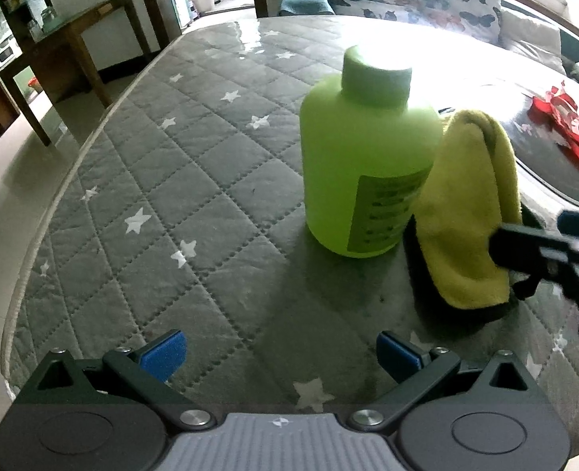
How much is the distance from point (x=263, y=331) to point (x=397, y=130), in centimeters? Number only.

12.6

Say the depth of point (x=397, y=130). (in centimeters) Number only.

10.9

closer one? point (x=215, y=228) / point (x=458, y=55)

point (x=215, y=228)

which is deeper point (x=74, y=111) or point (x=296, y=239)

point (x=74, y=111)

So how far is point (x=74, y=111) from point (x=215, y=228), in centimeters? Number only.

257.0

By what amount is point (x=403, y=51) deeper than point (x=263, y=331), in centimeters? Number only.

20.4

